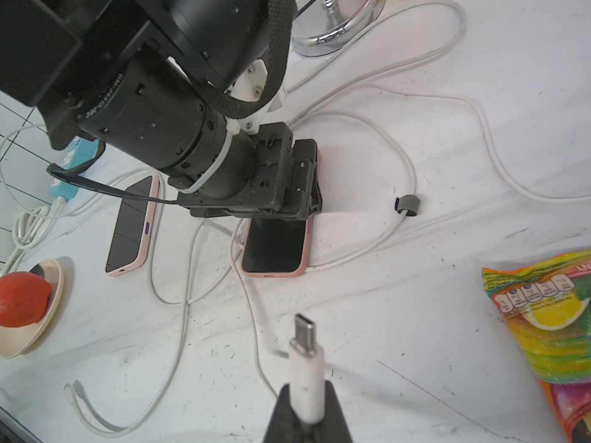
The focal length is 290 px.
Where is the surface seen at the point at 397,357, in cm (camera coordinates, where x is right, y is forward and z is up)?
(7.9, 21.1, -9.8)

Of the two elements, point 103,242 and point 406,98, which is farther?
point 103,242

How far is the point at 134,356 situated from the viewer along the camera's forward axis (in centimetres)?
33.6

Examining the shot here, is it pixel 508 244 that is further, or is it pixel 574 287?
pixel 508 244

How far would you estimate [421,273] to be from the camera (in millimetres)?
229

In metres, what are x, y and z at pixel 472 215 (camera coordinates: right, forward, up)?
(0.146, 0.230, 0.004)

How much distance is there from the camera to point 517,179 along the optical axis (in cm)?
22.6

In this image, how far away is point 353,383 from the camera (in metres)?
0.22

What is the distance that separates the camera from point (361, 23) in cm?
39.1

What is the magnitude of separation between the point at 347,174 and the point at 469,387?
8.02 inches

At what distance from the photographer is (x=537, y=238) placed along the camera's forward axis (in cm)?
20.3

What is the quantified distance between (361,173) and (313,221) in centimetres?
6.9

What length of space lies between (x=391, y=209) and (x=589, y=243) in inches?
5.45

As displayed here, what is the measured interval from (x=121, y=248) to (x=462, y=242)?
43.3 cm

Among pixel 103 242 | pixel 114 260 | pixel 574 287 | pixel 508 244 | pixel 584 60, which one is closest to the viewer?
pixel 574 287

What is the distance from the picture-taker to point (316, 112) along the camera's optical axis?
36.6 cm

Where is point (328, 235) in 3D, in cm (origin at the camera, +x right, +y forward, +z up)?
(3.3, 28.4, -1.4)

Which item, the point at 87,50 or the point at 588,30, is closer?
the point at 87,50

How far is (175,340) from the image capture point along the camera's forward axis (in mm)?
318

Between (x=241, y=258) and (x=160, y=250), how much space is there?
155 millimetres

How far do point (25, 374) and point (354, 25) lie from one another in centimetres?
65.4

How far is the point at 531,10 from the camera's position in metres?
0.29

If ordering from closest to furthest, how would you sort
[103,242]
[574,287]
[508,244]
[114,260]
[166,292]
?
[574,287] → [508,244] → [166,292] → [114,260] → [103,242]
